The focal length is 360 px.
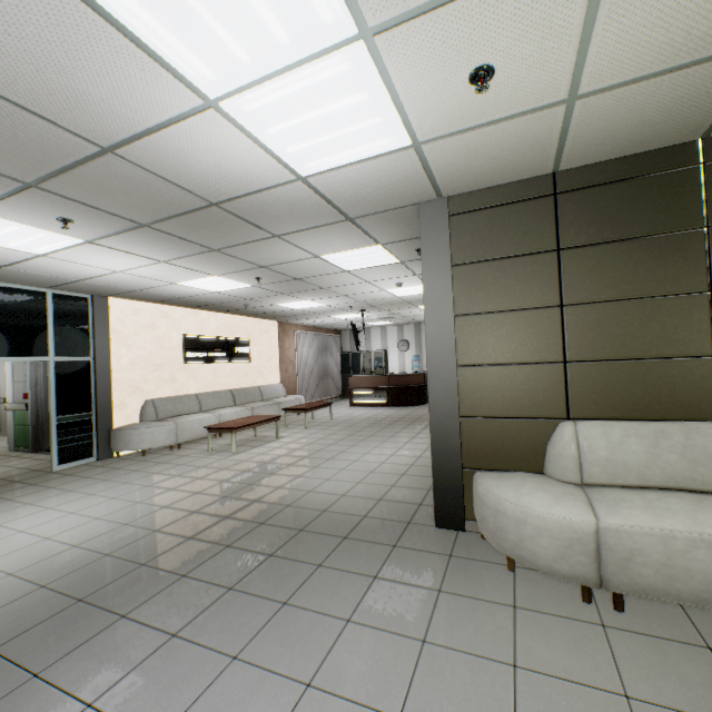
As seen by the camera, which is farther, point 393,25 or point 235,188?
point 235,188

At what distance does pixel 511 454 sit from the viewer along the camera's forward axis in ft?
10.9

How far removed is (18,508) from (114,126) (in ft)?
16.6

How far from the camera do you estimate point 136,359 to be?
7.84 meters

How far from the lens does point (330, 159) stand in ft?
9.16

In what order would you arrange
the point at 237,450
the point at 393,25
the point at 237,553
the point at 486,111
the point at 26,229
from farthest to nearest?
the point at 237,450 → the point at 26,229 → the point at 237,553 → the point at 486,111 → the point at 393,25

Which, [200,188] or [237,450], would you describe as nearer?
[200,188]

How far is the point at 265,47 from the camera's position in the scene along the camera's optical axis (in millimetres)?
1782

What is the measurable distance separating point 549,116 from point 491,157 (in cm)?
51

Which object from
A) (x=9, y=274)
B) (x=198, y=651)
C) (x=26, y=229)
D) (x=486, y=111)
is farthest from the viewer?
(x=9, y=274)

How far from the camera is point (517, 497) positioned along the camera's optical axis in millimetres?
2705

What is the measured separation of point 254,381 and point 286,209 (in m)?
8.44

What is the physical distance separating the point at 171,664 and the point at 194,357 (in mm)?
7990

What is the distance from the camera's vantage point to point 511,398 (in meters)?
3.32

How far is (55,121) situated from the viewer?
2.23 metres

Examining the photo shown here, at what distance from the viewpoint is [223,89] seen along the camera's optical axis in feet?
6.69

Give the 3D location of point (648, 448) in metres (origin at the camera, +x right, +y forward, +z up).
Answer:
(2.25, 2.74, -0.72)

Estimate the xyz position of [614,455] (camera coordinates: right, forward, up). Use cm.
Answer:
(204, 281, -78)

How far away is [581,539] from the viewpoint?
7.74ft

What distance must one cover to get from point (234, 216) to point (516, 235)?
2831 mm

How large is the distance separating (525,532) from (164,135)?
3.76 meters

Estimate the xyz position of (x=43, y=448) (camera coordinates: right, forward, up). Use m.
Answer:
(-7.18, 8.20, -2.14)

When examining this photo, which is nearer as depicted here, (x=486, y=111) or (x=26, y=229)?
(x=486, y=111)
